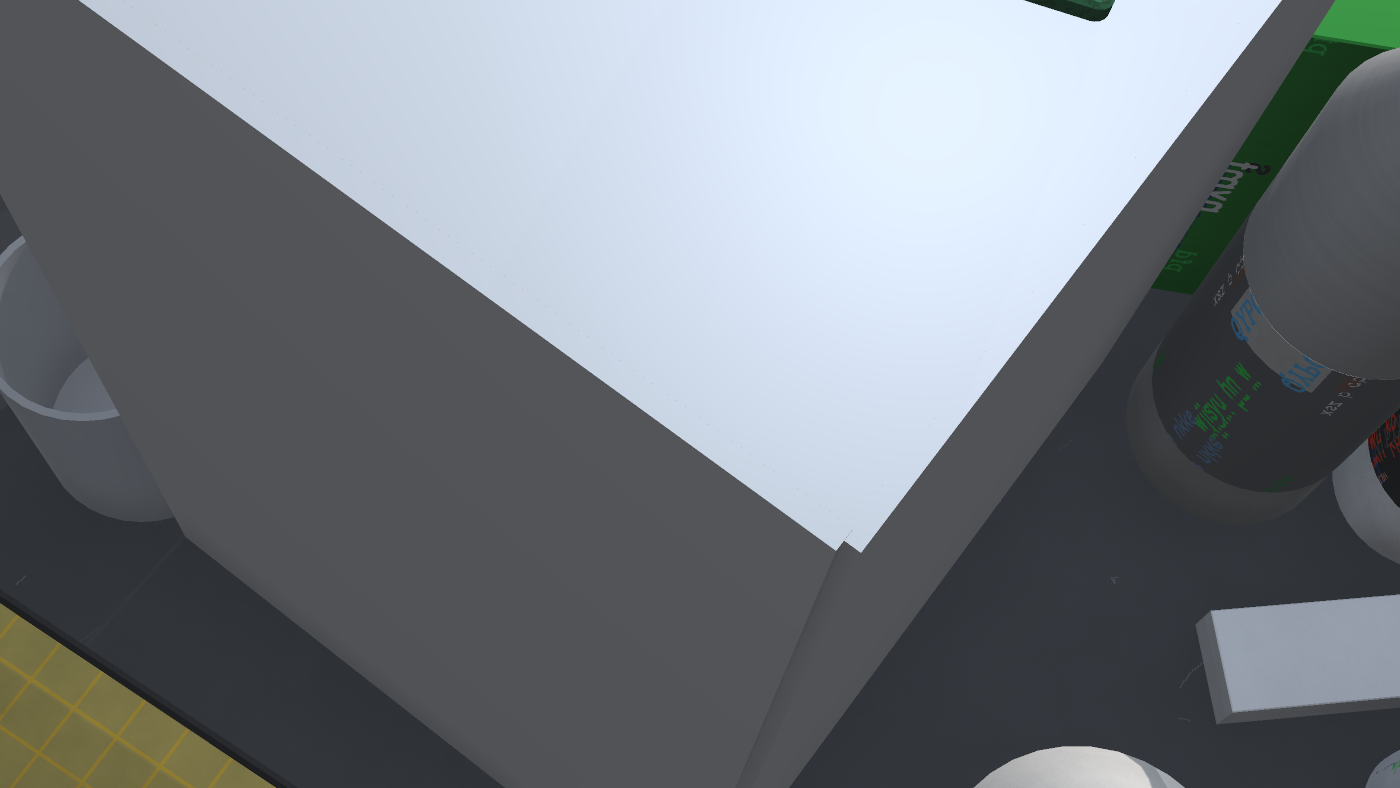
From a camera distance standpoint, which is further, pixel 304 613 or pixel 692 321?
pixel 304 613

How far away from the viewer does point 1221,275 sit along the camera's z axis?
2.362 feet

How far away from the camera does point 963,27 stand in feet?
1.22

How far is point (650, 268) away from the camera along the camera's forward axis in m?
0.35

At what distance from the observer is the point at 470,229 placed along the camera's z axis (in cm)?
34.6

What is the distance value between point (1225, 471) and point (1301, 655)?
0.08m

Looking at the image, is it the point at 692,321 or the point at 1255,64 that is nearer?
the point at 692,321

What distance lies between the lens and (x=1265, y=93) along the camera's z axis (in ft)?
1.89

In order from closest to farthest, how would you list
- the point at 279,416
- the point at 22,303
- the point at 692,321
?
the point at 692,321
the point at 279,416
the point at 22,303

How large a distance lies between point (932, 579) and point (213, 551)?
286 millimetres

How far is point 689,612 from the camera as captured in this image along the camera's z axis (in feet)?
1.35

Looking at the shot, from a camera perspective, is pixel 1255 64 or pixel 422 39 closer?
pixel 422 39

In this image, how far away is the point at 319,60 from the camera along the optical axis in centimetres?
35.7

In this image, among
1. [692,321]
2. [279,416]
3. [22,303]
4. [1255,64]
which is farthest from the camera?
[22,303]

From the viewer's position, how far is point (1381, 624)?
30.96 inches

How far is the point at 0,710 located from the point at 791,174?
142.4 centimetres

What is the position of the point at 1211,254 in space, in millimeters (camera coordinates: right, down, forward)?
(219, -60, 828)

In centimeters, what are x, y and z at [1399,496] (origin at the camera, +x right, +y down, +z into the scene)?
(28.2, 4.1, 78.2)

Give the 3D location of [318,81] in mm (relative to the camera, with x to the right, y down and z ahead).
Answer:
(-70, -57, 356)

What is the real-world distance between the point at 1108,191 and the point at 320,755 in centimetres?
49.1

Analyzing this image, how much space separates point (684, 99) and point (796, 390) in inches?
2.42

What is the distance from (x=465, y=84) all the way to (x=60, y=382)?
1.636ft

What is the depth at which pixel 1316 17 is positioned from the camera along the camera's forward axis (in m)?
0.56
